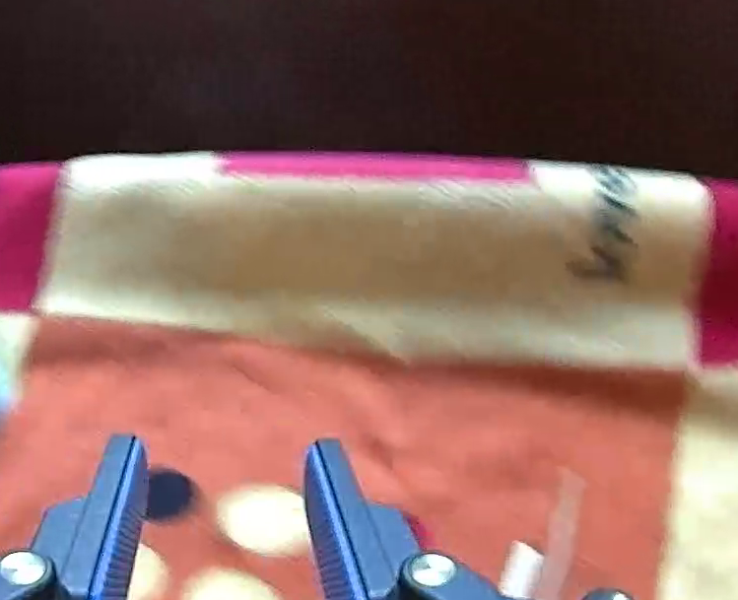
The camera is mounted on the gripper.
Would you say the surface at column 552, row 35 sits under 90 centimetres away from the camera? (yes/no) yes
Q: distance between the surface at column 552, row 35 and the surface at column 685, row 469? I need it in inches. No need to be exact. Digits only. 19
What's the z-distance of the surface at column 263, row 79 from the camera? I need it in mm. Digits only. 683
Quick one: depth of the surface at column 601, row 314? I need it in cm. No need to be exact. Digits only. 26
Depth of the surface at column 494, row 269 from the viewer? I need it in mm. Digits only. 271
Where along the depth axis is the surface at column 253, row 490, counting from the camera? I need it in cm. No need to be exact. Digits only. 25
